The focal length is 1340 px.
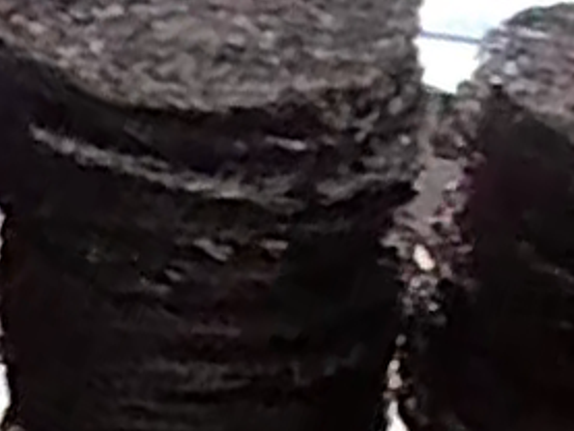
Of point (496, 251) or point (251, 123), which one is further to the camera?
point (496, 251)

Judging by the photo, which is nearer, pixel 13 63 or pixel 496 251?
pixel 13 63

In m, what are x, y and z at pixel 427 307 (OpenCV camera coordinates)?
(0.071, 0.046, 0.672)

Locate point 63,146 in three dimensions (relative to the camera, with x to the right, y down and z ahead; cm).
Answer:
(-8.9, -2.7, 54.0)

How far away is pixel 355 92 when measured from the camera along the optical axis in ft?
1.815

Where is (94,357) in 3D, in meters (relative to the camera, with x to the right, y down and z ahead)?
(-0.088, 0.065, 0.610)

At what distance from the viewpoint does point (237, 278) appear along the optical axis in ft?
1.927

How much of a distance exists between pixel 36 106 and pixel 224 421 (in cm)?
17.5

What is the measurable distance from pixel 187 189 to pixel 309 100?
61 mm

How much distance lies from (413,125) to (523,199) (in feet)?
0.203

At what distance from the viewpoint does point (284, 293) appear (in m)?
0.600

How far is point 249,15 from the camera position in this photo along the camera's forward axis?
58.0 cm

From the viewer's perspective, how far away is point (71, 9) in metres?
0.566

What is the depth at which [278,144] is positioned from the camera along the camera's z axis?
0.546m

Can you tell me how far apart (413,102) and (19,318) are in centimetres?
21.0

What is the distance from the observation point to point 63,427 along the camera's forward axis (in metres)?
0.651

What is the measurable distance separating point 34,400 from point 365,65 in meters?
0.253

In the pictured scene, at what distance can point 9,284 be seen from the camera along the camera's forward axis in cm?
62.2

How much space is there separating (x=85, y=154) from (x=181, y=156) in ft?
0.123

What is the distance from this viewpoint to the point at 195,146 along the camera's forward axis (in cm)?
54.1
